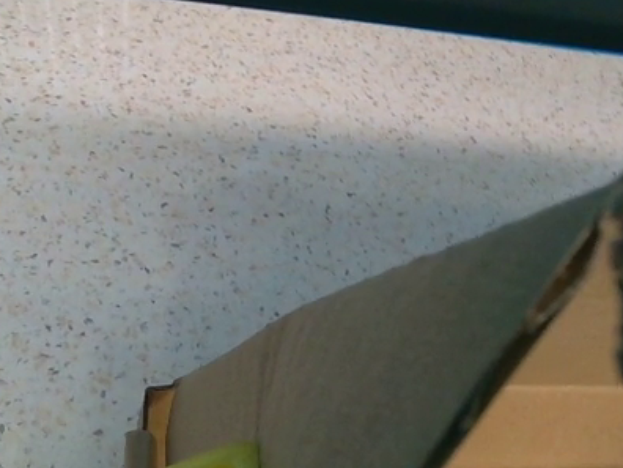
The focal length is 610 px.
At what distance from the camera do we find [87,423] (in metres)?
0.230

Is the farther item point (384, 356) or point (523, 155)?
point (523, 155)

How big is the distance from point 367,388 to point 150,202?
0.839 ft

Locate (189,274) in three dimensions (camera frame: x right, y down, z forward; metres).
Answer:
(-0.057, 0.019, 0.284)

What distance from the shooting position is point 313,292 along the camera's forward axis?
11.62 inches

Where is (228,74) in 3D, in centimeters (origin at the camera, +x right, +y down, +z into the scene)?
(-5.2, -9.8, 37.9)

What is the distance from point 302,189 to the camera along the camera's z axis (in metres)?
0.335

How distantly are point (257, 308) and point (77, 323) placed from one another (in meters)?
0.080

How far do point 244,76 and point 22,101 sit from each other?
133 mm

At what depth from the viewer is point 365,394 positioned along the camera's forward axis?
64mm

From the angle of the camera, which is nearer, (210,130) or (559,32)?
(210,130)

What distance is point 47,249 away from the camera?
27.2 cm

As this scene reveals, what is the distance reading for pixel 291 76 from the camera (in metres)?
0.393

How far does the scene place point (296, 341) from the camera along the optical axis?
0.093m

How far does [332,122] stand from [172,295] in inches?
6.21

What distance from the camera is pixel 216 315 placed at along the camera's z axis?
10.78 inches

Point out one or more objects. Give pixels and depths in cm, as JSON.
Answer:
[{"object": "raised brown panel", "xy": [379, 361], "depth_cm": 6.5}]

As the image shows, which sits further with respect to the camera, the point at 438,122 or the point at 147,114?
the point at 438,122
